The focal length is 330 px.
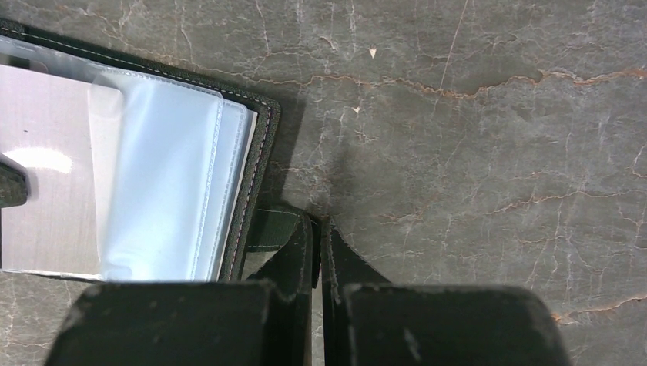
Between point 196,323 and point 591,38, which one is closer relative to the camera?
point 196,323

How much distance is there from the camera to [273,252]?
0.513ft

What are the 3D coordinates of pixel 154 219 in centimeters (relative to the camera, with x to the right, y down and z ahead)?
(-6.8, 1.5, 13.3)

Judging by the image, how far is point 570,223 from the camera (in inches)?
6.64

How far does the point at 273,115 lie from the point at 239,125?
2.0 cm

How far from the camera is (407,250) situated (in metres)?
0.164

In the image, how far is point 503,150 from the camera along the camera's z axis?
155mm

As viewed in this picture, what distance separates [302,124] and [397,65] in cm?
4.7

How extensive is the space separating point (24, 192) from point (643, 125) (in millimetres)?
269

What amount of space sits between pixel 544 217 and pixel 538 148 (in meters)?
0.037

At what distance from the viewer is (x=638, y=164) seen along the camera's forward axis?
0.163 meters

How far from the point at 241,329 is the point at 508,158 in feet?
0.519

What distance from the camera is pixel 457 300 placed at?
33 millimetres

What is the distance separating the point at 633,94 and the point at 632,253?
0.279ft

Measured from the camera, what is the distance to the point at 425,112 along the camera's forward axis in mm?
146

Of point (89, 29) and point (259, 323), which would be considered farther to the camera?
point (89, 29)

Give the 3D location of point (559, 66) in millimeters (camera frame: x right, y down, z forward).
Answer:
(104, -51, 146)

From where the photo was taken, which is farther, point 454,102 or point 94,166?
point 454,102

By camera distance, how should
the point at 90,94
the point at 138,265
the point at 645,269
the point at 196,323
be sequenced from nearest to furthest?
the point at 196,323 → the point at 90,94 → the point at 138,265 → the point at 645,269

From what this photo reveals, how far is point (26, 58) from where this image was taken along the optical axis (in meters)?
0.122

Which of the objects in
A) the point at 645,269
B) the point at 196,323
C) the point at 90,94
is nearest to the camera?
the point at 196,323

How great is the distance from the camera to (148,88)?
0.388 ft

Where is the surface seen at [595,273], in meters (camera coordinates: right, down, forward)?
(0.147, 0.049, 0.179)
